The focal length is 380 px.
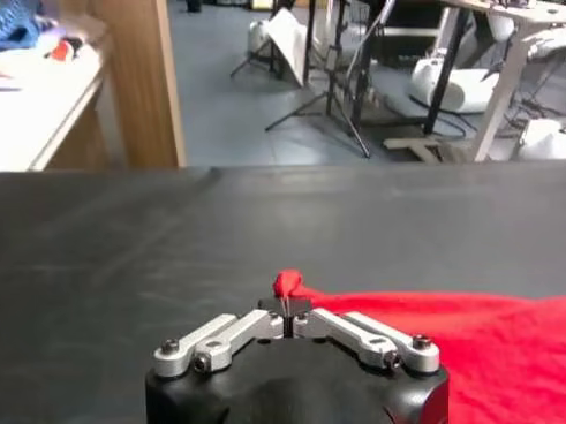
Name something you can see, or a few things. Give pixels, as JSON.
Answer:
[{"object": "small red tuft", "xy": [288, 285]}]

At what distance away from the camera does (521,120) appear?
2.510 metres

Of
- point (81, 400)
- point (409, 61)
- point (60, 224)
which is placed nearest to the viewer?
point (81, 400)

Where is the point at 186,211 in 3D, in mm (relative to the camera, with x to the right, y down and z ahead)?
(-83, 0, 320)

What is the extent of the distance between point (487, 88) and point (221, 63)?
2.070 meters

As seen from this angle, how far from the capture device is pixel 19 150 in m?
0.411

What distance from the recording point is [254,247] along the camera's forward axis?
0.956 ft

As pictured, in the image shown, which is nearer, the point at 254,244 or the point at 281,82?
the point at 254,244

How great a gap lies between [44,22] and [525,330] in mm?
795

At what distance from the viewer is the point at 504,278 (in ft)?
0.938

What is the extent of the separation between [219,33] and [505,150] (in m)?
3.189

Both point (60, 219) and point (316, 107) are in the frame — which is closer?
point (60, 219)

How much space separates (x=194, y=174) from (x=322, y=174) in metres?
0.126

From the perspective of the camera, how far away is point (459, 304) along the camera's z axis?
0.256m

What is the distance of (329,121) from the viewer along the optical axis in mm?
2400

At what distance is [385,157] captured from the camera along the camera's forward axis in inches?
81.01

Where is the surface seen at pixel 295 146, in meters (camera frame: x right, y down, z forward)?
(0.067, -0.360, 2.112)

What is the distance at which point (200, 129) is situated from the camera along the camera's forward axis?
2238 millimetres
